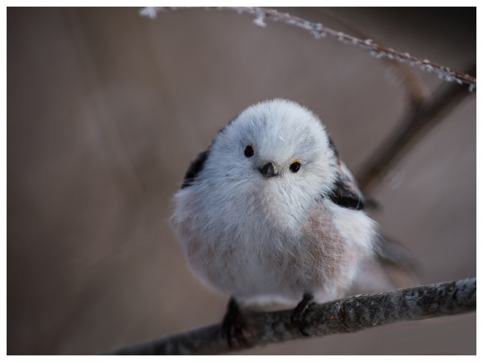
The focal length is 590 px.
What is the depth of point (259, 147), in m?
0.147
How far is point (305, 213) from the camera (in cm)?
15.8
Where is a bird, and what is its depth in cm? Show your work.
Pixel: (275, 214)
Edges: (229, 123), (321, 301)
Size in pixels = √((321 - 229)² + (301 - 123)²) = 200 px
Physical size ≈ 5.6 cm
Depth = focal length × physical size / size in pixels = 590 × 5.6 / 200 = 16.5 cm
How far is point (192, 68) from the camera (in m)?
0.230
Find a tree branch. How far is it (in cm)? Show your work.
Pixel: (324, 318)
Edges: (112, 353), (475, 292)
Size in pixels = √((475 - 112)² + (353 - 292)²) = 368 px
Physical size ≈ 9.9 cm
Depth = focal length × physical size / size in pixels = 590 × 9.9 / 368 = 15.9 cm
